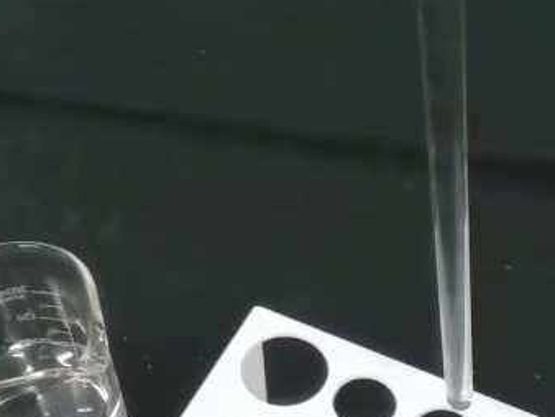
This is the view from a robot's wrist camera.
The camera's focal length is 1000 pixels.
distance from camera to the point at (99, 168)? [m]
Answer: 0.556 m or so.
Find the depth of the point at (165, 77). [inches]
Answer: Roughly 24.0 in.
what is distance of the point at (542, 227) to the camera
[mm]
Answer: Roughly 514 mm from the viewpoint.
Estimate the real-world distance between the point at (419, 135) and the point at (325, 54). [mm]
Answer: Just about 90 mm.
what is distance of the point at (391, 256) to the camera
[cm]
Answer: Looks like 50.4 cm.
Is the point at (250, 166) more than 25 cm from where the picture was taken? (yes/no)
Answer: Yes.
